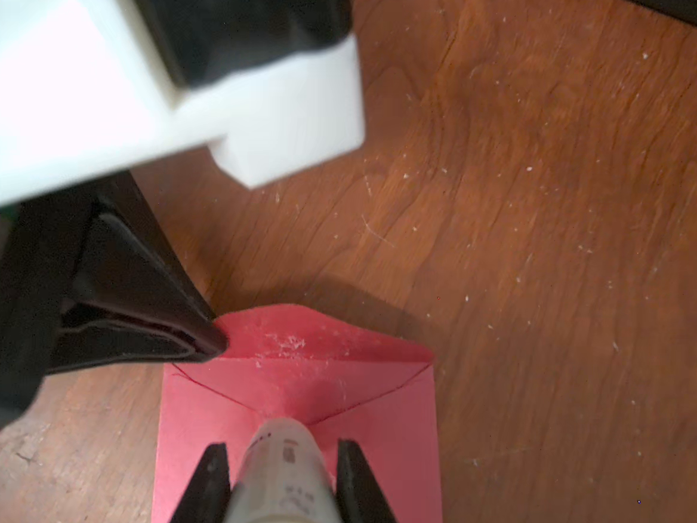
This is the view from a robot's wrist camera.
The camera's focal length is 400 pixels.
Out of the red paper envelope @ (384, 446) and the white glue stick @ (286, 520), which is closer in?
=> Going with the white glue stick.
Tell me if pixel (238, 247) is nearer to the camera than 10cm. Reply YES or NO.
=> NO.
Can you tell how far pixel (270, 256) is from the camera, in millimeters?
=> Roughly 170mm from the viewpoint.
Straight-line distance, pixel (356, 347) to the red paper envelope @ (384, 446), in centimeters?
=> It comes to 3.7cm.
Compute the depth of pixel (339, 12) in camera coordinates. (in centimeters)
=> Somewhere near 5.7cm.
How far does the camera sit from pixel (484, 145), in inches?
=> It's roughly 7.6in from the lens.
